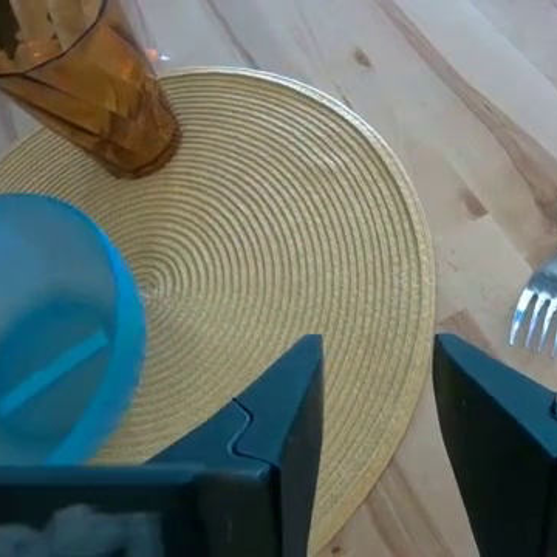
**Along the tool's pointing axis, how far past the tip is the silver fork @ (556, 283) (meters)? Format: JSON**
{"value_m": 0.16}

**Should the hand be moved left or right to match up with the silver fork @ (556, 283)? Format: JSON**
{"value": "right"}

